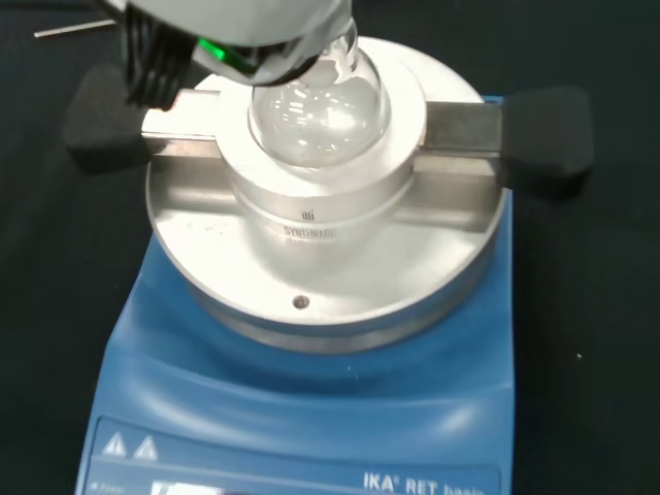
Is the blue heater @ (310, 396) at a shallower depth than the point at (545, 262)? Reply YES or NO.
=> YES
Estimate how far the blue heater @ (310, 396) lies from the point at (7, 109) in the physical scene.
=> About 28.6 centimeters
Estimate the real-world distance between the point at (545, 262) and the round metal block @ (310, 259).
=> About 14.7 centimeters
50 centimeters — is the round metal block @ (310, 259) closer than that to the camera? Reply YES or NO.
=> YES
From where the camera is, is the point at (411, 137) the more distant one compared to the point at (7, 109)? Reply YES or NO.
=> NO
